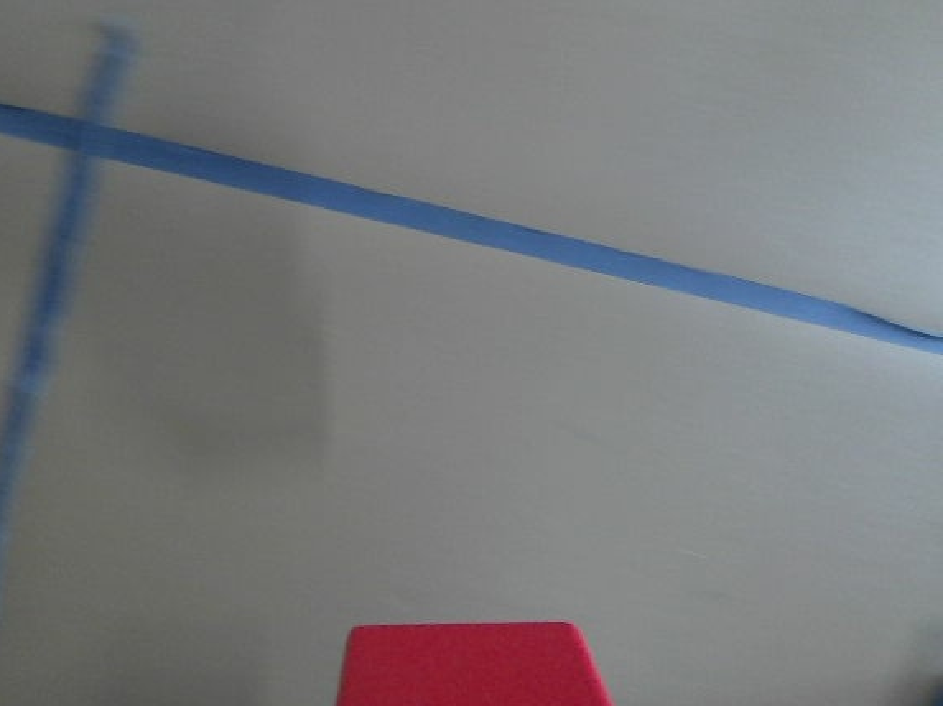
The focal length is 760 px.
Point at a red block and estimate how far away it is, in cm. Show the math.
Position in the image: (458, 678)
Edge pixels: (343, 678), (599, 678)
Span in pixels = 599 - 343 = 256 px
Real span ≈ 5.0 cm
Depth = focal length · real span / span in pixels = 760 · 5.0 / 256 = 14.8 cm
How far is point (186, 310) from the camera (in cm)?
24.0
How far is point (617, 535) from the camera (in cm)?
26.9
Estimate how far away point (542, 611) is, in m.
0.266
